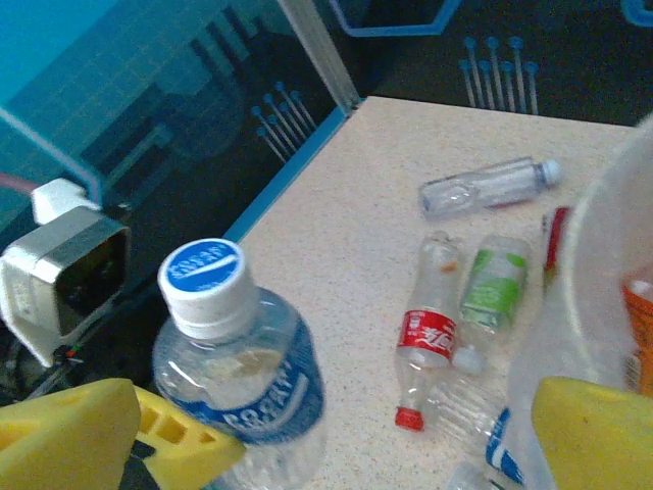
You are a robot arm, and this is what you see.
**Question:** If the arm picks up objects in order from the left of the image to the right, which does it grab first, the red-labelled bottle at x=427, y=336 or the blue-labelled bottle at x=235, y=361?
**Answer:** the blue-labelled bottle

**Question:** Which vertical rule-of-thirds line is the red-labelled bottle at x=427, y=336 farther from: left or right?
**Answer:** left

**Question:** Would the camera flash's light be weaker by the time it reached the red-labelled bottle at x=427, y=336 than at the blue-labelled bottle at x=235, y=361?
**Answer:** yes

